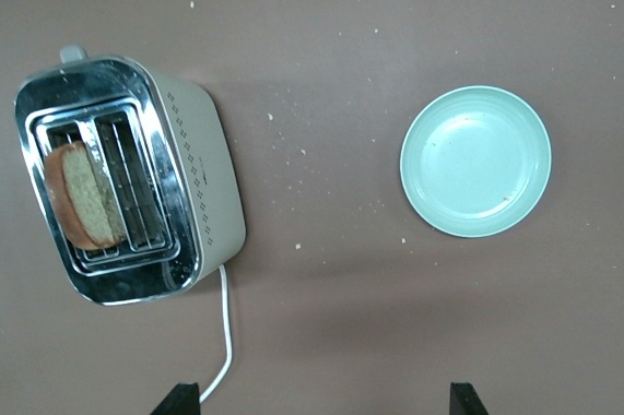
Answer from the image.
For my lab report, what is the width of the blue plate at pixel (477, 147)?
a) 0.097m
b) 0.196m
b) 0.196m
